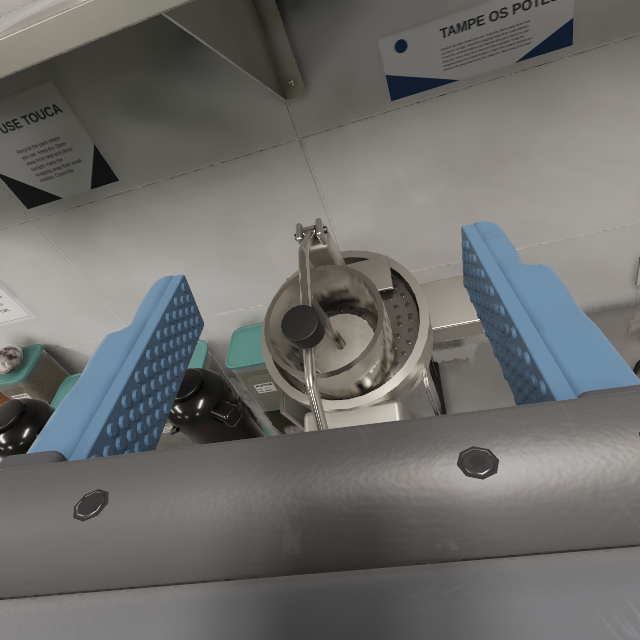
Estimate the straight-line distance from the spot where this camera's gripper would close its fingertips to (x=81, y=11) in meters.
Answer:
0.408

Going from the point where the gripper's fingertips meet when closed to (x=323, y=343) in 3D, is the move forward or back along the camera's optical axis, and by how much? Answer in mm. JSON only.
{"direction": "forward", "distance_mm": 680}

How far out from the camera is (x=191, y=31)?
0.489 metres

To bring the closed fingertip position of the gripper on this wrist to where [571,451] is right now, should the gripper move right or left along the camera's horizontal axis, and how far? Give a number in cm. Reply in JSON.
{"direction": "right", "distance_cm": 2.8}

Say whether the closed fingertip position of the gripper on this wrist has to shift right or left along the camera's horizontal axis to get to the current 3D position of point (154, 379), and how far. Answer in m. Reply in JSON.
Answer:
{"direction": "left", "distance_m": 0.043}

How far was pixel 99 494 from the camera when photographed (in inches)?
2.58

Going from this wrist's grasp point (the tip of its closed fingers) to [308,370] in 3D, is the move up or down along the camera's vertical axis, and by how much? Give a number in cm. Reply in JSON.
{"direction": "down", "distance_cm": 7.7}

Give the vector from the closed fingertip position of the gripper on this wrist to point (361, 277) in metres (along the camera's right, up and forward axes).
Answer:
(0.062, 0.052, 0.589)

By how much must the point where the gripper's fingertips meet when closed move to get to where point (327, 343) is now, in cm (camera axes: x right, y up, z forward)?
(1.2, -5.3, 67.8)

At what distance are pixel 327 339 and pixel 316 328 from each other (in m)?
0.227

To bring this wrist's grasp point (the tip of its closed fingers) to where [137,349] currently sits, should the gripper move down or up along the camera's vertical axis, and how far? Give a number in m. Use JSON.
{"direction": "down", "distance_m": 0.020}

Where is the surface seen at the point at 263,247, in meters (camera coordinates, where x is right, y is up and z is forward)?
(-0.125, 0.161, 1.074)

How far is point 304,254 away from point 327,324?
0.114m

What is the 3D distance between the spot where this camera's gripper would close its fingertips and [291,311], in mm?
479

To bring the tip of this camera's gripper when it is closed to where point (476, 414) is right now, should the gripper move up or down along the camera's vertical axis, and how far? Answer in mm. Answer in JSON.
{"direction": "down", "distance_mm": 26}

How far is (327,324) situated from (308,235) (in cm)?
13.9

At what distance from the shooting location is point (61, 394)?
1.298m

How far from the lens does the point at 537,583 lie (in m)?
0.045

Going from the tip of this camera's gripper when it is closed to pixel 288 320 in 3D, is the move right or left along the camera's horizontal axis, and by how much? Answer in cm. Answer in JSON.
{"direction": "left", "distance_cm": 4.2}

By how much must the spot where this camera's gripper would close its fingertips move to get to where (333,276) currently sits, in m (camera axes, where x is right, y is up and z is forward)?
(0.021, 0.057, 0.633)
